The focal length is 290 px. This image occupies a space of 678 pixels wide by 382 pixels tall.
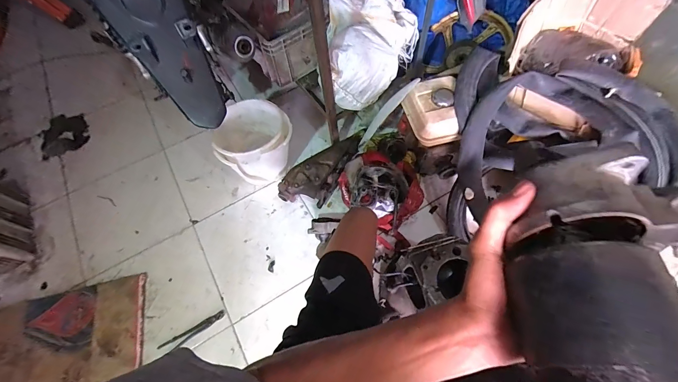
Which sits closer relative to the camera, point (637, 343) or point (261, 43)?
point (637, 343)

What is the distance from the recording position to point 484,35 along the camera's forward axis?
1.138 metres

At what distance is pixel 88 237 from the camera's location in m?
1.049

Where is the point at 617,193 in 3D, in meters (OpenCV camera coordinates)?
(0.178, 0.001, 0.188)

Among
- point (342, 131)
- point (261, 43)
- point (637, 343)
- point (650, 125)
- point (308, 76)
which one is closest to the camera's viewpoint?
point (637, 343)

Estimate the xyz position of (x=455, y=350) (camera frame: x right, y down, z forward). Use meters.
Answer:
(0.094, 0.128, 0.237)

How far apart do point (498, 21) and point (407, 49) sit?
0.389 meters

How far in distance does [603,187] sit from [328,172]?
0.902 metres

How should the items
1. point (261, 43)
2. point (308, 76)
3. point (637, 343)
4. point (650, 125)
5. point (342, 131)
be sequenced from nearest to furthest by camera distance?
point (637, 343)
point (650, 125)
point (261, 43)
point (308, 76)
point (342, 131)

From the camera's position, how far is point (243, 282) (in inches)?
38.95

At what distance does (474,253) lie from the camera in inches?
9.17

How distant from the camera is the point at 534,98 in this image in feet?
2.778

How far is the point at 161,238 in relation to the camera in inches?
41.92

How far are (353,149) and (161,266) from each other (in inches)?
31.94

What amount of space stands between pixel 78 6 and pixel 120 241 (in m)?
0.803

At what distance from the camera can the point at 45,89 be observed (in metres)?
1.285

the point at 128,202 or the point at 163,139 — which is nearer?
the point at 128,202

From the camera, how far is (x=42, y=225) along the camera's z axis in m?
1.122

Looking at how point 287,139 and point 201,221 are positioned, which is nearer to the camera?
point 287,139

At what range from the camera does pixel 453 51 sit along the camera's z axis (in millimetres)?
1204

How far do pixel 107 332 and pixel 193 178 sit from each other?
0.569 meters

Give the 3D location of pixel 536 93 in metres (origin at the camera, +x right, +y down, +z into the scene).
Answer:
(0.565, -0.278, 0.843)

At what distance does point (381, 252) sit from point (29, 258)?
4.067ft
